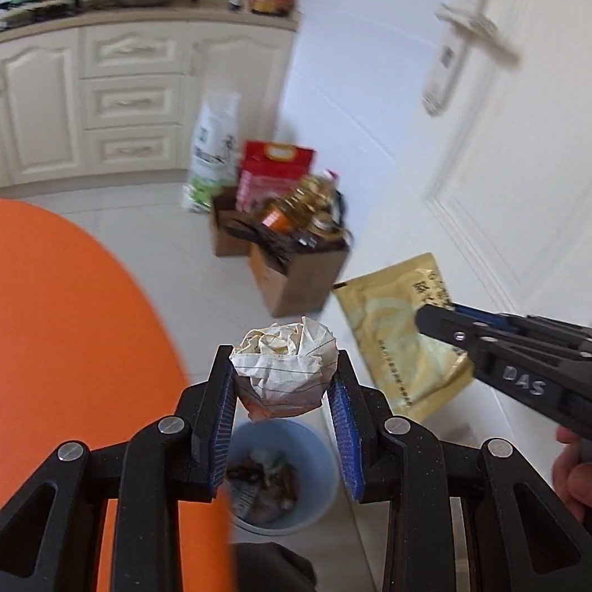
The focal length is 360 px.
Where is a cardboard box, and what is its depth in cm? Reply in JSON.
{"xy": [296, 272], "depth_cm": 95.8}
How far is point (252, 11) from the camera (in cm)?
107.1
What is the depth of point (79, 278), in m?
0.219
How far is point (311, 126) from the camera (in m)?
1.145
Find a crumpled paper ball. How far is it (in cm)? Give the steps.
Pixel: (286, 366)
Edges: (237, 380), (336, 358)
Apparent span = sqrt((336 - 237)**2 + (380 - 358)**2) = 101 px
Physical span ~ 3.1 cm
Distance from the camera = focal length * physical span / apparent span = 360 * 3.1 / 101 = 11.0 cm
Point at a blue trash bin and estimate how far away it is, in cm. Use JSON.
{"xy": [313, 445], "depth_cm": 73.4}
